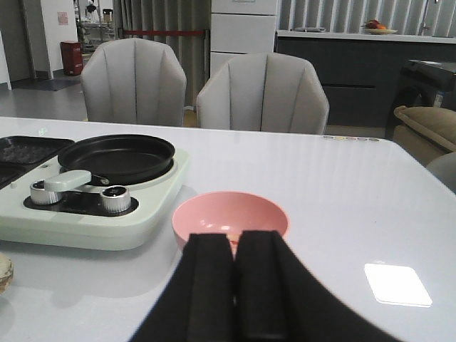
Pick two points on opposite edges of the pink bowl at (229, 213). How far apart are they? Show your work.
Actual size ≈ 12.8 cm
Edges: (172, 221), (288, 221)
Apparent size = 288 - 172 = 116 px
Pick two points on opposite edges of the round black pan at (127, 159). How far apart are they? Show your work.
Actual size ≈ 15.5 cm
Edges: (58, 159), (172, 159)
Apparent size = 172 - 58 = 114 px
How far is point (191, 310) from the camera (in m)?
0.075
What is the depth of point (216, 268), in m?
0.089
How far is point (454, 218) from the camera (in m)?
0.536
